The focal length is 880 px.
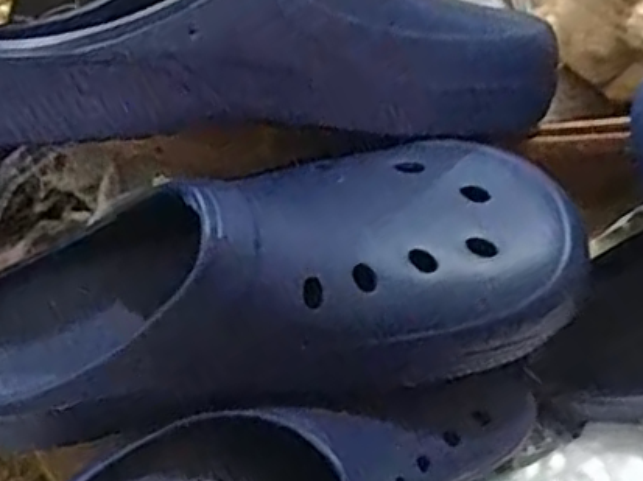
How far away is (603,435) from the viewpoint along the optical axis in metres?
0.478

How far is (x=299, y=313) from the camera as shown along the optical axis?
1.189 ft

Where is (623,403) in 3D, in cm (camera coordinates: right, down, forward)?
(15.5, 8.5, 46.0)

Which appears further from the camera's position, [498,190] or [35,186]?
[35,186]

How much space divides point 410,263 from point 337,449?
0.304 feet

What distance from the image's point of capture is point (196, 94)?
0.378 m

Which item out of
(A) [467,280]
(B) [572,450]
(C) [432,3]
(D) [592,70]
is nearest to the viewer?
(A) [467,280]

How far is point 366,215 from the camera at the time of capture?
0.385 m

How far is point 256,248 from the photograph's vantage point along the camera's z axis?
347 mm

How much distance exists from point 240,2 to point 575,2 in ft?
0.823

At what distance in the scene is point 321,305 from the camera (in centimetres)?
36.1

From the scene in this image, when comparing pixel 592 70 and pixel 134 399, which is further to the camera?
pixel 592 70

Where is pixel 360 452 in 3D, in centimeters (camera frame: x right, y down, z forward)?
(1.8, 9.7, 40.2)

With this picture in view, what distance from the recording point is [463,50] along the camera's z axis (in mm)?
425

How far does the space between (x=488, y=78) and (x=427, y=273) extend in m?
0.114

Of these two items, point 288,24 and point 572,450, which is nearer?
point 288,24

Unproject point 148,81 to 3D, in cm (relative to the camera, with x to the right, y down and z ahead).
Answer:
(-7.2, -6.6, 37.0)

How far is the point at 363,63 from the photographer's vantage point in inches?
15.93

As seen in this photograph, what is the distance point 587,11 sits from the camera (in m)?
0.533

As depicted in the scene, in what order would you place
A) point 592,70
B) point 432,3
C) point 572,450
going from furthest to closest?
point 592,70 → point 572,450 → point 432,3

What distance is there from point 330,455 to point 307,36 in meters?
0.185

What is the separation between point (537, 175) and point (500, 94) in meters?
0.054

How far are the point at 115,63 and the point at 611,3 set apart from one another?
0.956 feet
